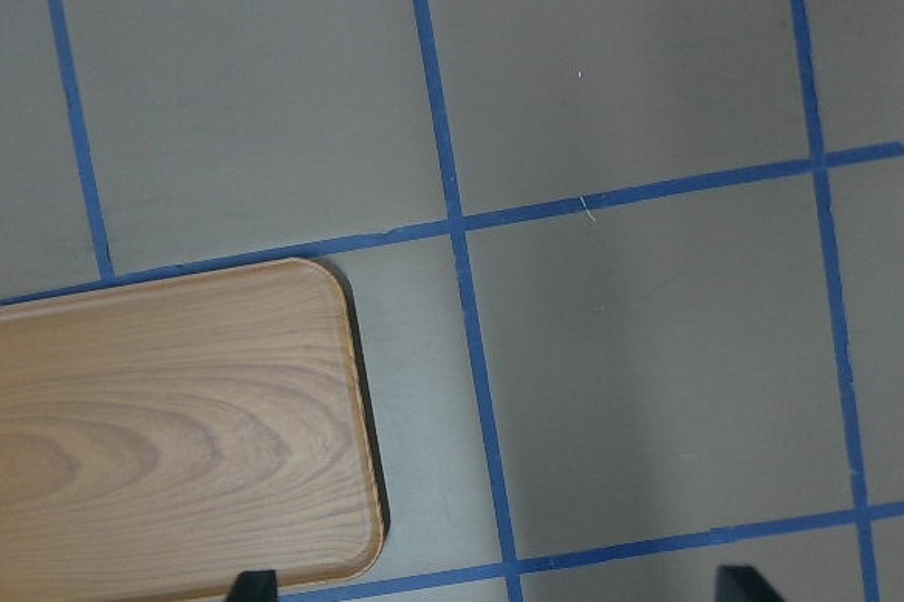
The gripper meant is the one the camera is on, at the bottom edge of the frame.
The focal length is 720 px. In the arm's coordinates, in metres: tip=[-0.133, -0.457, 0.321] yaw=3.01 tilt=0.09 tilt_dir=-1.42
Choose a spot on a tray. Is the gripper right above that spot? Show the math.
Tray: pixel (147, 441)
Going straight down, the gripper lands at: (471, 401)
Gap right in the picture ~ -0.226 m
Gap up in the picture ~ -0.024 m
Picture right, in the arm's axes = (cos(yaw), sin(yaw)) = (cos(3.01), sin(3.01)) = (-0.991, 0.131)
Picture up, in the arm's axes = (-sin(yaw), cos(yaw)) = (-0.131, -0.991)
Move = gap right * picture right + gap up * picture up = -0.226 * (-0.991, 0.131) + (-0.024) * (-0.131, -0.991) = (0.227, -0.006) m
Goal = tip + move = (-0.133, -0.457) + (0.227, -0.006) = (0.094, -0.463) m
Distance to move = sqrt(0.227**2 + (-0.006)**2) = 0.227 m
Lined up (within 0.02 m)? 0.227 >= 0.02, so no
